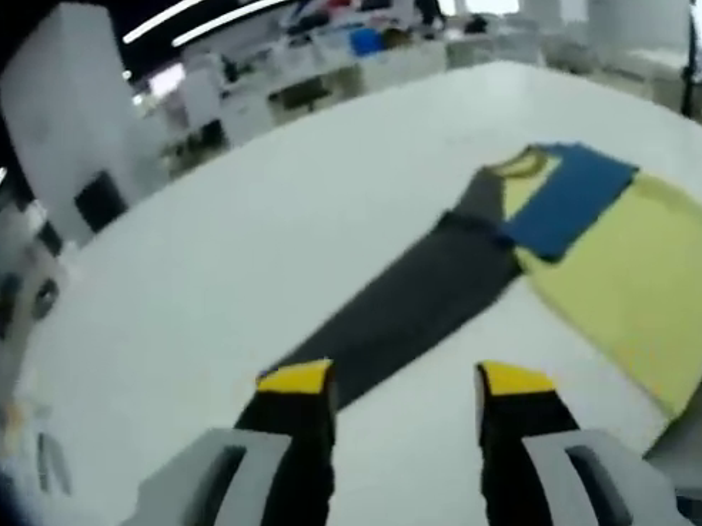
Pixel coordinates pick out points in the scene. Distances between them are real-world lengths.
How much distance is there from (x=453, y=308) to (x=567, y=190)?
26.9cm

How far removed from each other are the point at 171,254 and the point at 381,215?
0.46 m

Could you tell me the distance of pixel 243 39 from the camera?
4.99 m

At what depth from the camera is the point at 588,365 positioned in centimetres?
20.3

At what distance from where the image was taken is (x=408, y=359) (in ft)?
0.91

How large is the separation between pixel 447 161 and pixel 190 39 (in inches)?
282.90

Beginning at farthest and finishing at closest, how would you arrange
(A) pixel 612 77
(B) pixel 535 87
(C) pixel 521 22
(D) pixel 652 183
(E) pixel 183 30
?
(E) pixel 183 30 → (A) pixel 612 77 → (C) pixel 521 22 → (B) pixel 535 87 → (D) pixel 652 183

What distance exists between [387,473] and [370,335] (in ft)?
0.47

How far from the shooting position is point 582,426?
17.0cm

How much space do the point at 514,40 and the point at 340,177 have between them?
237.2 centimetres

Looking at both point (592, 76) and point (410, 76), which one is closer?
point (410, 76)

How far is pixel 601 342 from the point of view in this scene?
207mm

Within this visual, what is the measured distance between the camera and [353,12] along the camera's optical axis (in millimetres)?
4622

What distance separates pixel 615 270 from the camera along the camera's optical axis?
0.25 meters

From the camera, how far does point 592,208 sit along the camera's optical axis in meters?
0.32

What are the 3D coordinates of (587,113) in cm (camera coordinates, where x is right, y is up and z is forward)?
(57.7, 37.1, 51.6)

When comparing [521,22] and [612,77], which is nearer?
[521,22]

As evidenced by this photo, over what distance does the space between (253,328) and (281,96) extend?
10.337 ft

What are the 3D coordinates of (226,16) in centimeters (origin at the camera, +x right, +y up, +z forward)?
(-298.1, 502.9, 445.6)

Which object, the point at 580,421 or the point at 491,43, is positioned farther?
the point at 491,43

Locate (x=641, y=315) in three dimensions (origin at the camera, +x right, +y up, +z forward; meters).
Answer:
(0.290, -0.065, 0.200)

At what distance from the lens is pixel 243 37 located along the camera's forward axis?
4.96 metres

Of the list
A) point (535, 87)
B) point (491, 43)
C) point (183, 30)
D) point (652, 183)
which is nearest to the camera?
point (652, 183)
